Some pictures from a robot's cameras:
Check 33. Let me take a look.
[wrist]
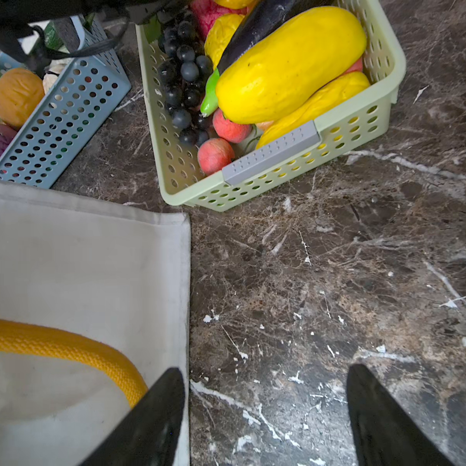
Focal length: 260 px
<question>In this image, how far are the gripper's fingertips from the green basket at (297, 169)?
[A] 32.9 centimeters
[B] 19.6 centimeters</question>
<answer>[B]</answer>
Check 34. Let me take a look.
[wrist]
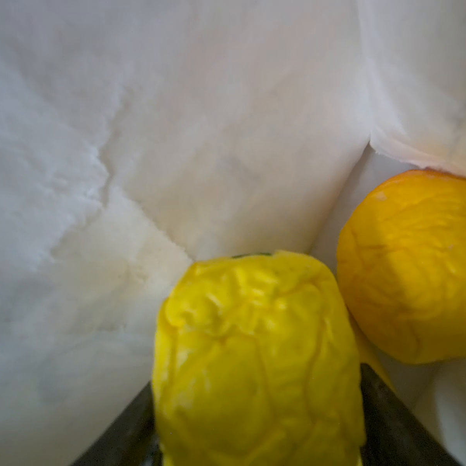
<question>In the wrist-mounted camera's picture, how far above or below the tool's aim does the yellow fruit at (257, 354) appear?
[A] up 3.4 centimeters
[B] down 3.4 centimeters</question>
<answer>[A]</answer>
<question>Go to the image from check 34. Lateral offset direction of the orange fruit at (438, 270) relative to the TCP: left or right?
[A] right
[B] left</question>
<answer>[A]</answer>
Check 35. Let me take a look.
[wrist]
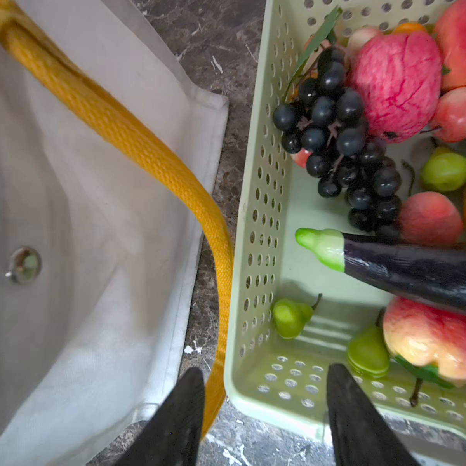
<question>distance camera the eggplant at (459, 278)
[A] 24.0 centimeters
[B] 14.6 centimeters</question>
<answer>[B]</answer>
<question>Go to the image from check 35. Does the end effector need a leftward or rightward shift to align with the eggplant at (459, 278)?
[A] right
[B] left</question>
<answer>[A]</answer>
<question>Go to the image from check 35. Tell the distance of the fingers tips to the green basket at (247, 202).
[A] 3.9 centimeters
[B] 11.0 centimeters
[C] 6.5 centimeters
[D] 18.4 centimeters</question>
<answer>[B]</answer>
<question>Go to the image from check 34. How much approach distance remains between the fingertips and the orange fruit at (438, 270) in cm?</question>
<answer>0.7 centimeters</answer>
